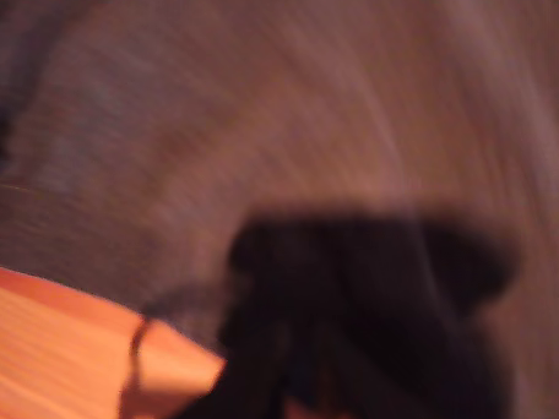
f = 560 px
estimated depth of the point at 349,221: 20.5 cm
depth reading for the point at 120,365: 23.5 cm
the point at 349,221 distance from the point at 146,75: 11.3 cm
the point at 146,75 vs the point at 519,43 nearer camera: The point at 519,43
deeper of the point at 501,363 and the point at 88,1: The point at 88,1
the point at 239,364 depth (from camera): 10.7 cm
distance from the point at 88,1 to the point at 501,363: 23.6 cm
